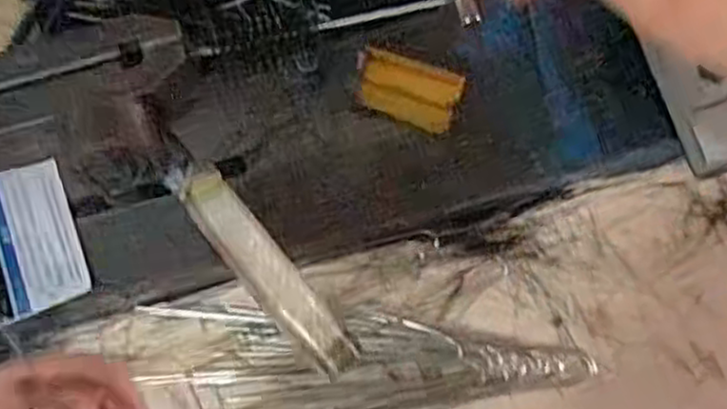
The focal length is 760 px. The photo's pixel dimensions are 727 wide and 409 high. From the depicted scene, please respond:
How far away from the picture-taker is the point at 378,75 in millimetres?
381

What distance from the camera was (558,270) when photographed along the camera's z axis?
399mm

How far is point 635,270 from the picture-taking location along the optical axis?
39.5 centimetres

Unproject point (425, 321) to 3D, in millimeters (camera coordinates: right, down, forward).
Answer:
(33, 61, 397)

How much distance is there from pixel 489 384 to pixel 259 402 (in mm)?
118

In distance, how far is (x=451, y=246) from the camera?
0.404 m

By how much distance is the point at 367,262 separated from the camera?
40.4cm

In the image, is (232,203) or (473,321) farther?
(473,321)

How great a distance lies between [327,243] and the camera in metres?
0.403

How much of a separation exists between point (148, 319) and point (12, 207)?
8.9 centimetres

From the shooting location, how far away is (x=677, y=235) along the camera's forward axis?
39.8cm

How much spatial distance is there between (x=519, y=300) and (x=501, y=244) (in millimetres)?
30

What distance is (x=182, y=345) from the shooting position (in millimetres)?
398

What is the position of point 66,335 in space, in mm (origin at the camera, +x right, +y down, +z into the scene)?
(-160, 70, 409)

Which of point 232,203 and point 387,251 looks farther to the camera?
point 387,251

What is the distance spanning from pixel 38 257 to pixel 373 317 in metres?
0.170

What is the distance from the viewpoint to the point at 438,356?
0.392 metres

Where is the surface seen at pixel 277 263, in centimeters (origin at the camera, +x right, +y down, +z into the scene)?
(-3.1, 2.1, 27.3)

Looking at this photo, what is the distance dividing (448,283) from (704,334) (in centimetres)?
13.1

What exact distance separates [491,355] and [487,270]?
0.147ft
